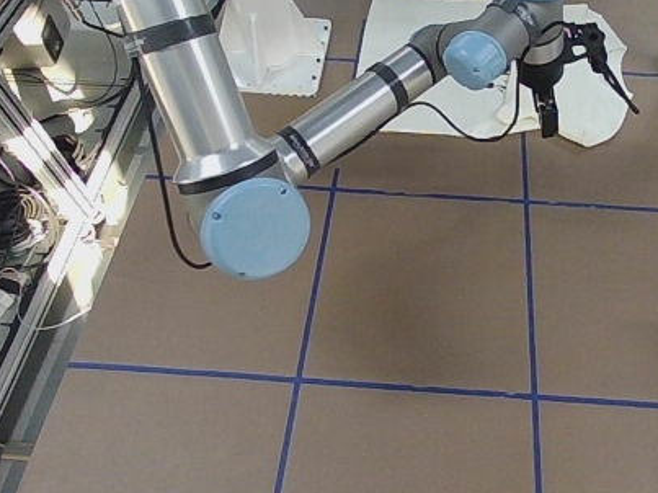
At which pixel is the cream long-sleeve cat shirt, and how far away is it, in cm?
(586, 102), 139.9 cm
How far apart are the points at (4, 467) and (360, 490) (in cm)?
136.4
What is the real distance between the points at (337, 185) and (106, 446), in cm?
61.7
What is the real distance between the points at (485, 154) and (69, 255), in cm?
150.7
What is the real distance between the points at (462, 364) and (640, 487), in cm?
32.8
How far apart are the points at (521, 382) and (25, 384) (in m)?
1.60
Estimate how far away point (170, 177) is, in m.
1.26
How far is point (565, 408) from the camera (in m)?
0.99
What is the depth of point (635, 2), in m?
1.62
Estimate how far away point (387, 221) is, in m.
1.21
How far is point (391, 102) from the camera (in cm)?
86.8
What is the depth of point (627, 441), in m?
0.96
